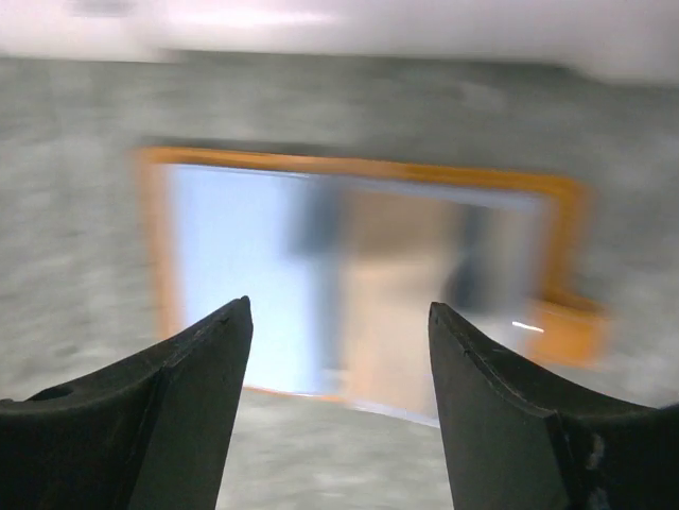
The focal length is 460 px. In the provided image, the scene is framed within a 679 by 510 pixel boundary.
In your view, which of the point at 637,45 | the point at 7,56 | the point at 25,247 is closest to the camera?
the point at 637,45

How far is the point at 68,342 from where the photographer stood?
0.753ft

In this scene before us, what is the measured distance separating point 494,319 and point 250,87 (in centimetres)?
12.1

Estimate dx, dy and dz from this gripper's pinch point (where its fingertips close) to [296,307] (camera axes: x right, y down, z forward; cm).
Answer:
(-1.7, 0.3, 3.9)

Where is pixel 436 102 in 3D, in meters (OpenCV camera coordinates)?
(0.031, -0.049, 0.147)

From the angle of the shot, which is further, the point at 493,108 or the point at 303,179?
the point at 303,179

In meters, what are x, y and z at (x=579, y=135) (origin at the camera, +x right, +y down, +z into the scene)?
(0.075, -0.037, 0.140)

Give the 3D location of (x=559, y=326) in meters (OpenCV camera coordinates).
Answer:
(0.076, 0.025, 0.157)

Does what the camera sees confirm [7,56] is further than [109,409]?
Yes

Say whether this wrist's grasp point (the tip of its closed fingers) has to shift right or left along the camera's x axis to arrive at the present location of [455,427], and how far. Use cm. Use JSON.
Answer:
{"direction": "right", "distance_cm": 2.8}

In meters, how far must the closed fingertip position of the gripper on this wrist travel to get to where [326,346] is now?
0.047

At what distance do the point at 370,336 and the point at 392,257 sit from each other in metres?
0.035

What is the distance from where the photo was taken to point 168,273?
0.199m

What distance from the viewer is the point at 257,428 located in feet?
0.718

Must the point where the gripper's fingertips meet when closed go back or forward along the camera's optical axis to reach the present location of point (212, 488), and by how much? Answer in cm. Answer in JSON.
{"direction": "back", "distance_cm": 3.6}

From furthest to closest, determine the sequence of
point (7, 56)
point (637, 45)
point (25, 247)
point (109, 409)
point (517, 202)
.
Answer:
point (25, 247) → point (7, 56) → point (517, 202) → point (637, 45) → point (109, 409)

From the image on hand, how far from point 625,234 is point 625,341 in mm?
41

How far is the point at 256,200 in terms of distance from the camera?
176 mm

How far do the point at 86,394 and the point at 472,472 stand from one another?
7.3cm

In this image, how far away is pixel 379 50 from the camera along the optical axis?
0.448 ft

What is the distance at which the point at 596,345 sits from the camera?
15.6 centimetres

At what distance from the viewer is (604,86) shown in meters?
0.134

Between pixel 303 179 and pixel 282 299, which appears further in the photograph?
pixel 282 299

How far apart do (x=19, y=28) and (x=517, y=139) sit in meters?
0.157

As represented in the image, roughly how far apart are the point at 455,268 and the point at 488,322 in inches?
0.98

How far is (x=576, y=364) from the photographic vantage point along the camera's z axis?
16.5 centimetres

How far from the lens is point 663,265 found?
0.484 feet
